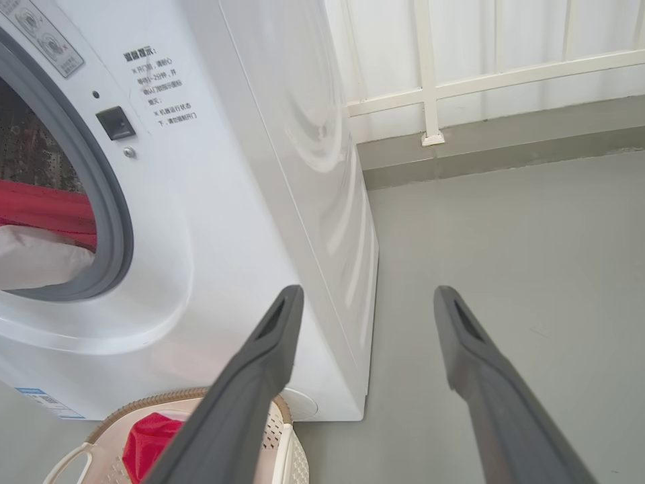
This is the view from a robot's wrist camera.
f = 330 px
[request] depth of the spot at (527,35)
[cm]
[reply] I'd say 75.9 cm.
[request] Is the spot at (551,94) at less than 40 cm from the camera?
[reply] No.
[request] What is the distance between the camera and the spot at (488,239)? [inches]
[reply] 25.0 in, roughly.
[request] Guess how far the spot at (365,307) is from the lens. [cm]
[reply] Roughly 52.2 cm from the viewpoint.
